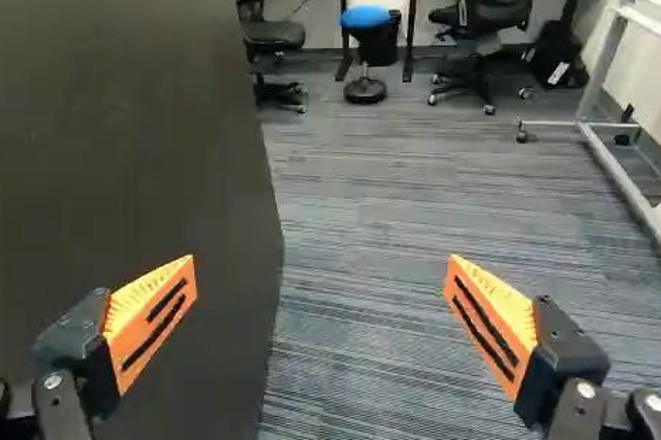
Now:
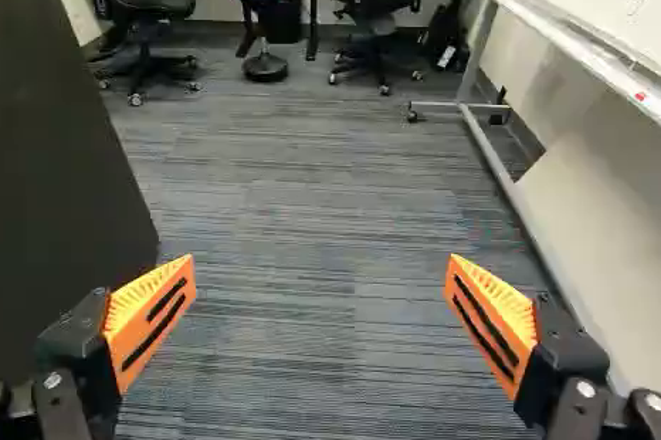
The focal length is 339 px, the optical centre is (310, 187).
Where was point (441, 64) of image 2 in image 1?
[552, 81]
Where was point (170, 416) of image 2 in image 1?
[312, 404]
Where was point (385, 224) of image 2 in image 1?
[502, 246]
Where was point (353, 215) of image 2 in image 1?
[467, 234]
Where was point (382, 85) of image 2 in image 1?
[486, 105]
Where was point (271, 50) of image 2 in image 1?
[371, 73]
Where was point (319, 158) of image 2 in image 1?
[426, 177]
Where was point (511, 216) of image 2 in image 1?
[649, 245]
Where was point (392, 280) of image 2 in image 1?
hidden
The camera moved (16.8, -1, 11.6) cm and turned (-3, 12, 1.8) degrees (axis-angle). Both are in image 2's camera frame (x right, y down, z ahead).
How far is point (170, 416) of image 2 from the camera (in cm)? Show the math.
Match in image 1: (312, 404)
Lens distortion: small
With the camera's turn undone = (312, 404) rotated by (3, -12, -1.8) degrees = (248, 384)
Disparity in x = 248 - 170 = 78 px
Pixels from centre = 248 - 310 = -62 px
Depth = (focal length × move right - pixels from centre × move ahead) / disparity = (339 × 16.8 - (-62) × 11.6) / 78 = (5695.2 - (-719.2)) / 78 = 6414.4 / 78 = 82.2 cm
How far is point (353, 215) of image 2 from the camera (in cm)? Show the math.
Match in image 1: (467, 234)
Lens distortion: small
With the camera's turn undone = (467, 234) rotated by (3, -12, -1.8) degrees = (388, 210)
Disparity in x = 388 - 353 = 35 px
Pixels from centre = 388 - 310 = 78 px
Depth = (focal length × move right - pixels from centre × move ahead) / disparity = (339 × 16.8 - 78 × 11.6) / 35 = (5695.2 - 904.8) / 35 = 4790.4 / 35 = 136.9 cm
